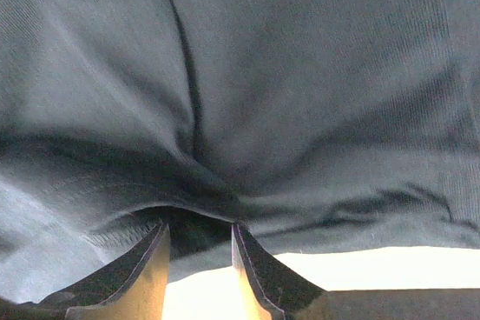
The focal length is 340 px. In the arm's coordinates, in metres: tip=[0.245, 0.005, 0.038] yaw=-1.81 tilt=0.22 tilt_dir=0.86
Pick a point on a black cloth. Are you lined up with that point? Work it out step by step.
Black cloth: at (310, 110)
Where the gripper would land: (204, 213)
Offset right in the picture ≈ 0.038 m
Offset up in the picture ≈ 0.051 m
Picture right, in the arm's axes = (cos(yaw), sin(yaw)) = (cos(-1.81), sin(-1.81)) = (-0.237, -0.972)
Picture up, in the arm's axes = (-sin(yaw), cos(yaw)) = (0.972, -0.237)
Move = offset right · picture right + offset up · picture up = 0.038 · (-0.237, -0.972) + 0.051 · (0.972, -0.237) = (0.041, -0.049) m
Target = tip + move = (0.245, 0.005) + (0.041, -0.049) = (0.286, -0.044) m
Length of the move = √(0.041² + (-0.049)²) = 0.064 m
Lined up (within 0.02 m)? 0.064 ≥ 0.02, so no
